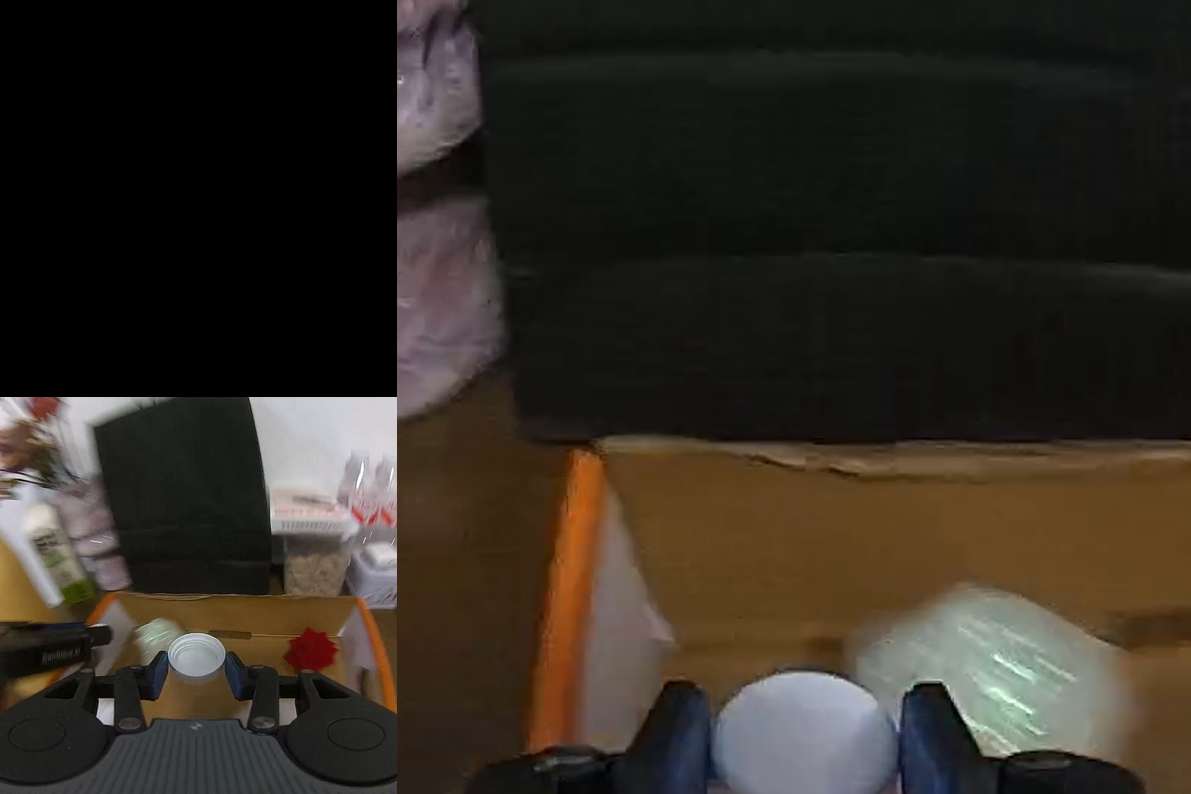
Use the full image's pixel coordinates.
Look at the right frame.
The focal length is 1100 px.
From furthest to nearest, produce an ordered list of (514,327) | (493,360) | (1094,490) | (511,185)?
(493,360) > (514,327) > (511,185) > (1094,490)

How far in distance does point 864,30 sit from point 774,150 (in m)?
0.043

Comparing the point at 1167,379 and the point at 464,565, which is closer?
the point at 464,565

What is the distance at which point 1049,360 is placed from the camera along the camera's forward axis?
34.0 centimetres

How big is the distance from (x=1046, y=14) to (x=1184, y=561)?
0.149 meters

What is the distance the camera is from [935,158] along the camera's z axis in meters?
0.301

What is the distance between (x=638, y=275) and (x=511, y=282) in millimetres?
40

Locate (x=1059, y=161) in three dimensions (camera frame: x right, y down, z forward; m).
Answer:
(0.075, -0.067, 0.300)

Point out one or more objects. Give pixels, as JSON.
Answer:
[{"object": "small pale-blue ball", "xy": [807, 760]}]

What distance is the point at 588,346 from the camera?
338 millimetres

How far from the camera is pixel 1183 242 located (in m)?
0.315

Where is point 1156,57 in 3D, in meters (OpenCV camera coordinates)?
(0.099, -0.094, 0.279)

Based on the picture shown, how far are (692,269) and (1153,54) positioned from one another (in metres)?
0.146

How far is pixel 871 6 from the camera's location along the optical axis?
274mm

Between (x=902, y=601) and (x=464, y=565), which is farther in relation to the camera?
(x=464, y=565)

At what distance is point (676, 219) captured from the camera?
0.313 meters

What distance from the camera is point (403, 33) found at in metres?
0.277

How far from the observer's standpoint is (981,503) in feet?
0.840
